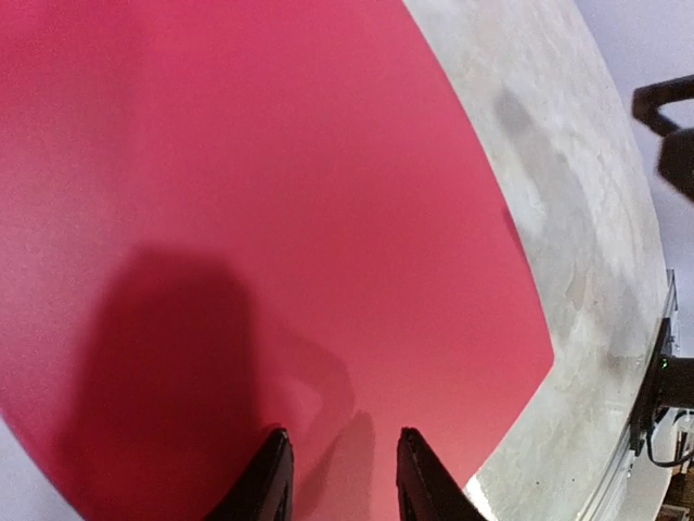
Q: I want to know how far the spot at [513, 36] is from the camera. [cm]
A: About 21.2 centimeters
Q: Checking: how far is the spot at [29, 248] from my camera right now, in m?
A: About 0.071 meters
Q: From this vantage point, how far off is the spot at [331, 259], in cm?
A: About 11.6 centimeters
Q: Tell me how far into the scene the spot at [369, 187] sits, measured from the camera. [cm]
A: About 12.7 centimeters
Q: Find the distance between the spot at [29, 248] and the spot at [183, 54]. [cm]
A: About 7.3 centimeters
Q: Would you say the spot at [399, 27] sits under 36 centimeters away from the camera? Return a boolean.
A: True
